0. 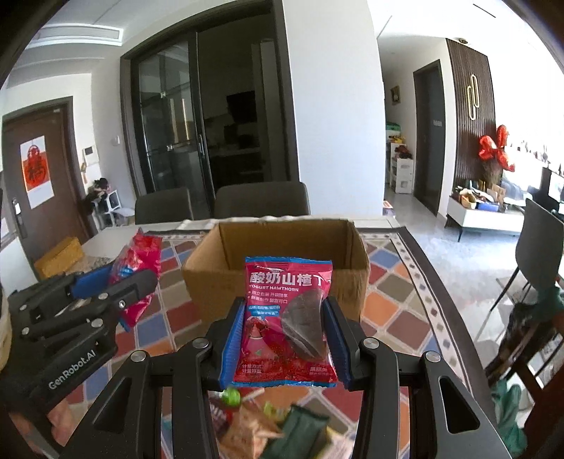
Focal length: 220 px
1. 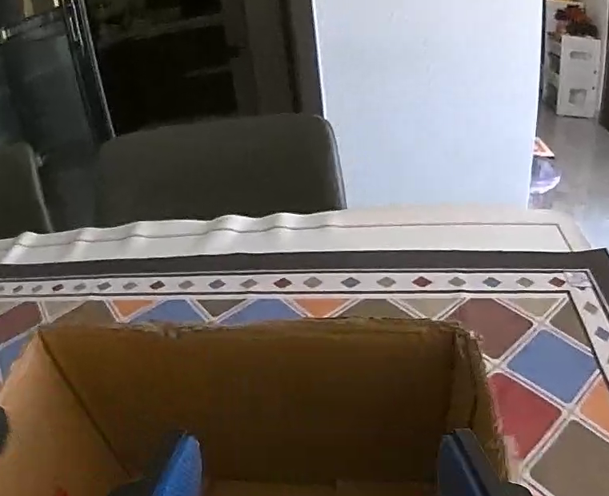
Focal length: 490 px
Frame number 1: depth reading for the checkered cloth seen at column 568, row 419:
0.3 m
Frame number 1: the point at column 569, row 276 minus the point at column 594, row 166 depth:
-1.9 m
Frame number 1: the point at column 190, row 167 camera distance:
0.7 m
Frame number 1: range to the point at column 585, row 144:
2.6 m
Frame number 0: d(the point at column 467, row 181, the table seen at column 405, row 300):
2.4 m
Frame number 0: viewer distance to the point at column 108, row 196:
1.6 m
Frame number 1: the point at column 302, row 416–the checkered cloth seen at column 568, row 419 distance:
0.2 m
